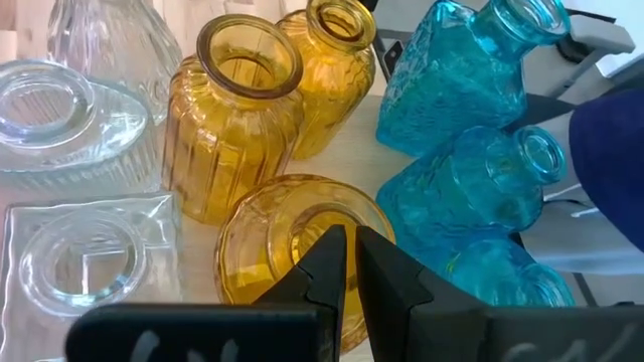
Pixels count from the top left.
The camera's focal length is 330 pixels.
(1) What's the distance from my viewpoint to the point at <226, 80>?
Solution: 4.5 inches
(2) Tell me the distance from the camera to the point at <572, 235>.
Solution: 34.5 inches
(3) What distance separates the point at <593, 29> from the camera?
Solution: 41.7 inches
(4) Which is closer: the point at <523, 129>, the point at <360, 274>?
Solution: the point at <360, 274>
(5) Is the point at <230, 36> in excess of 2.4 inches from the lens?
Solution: yes
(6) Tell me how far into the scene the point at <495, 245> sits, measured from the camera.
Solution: 6.1 inches
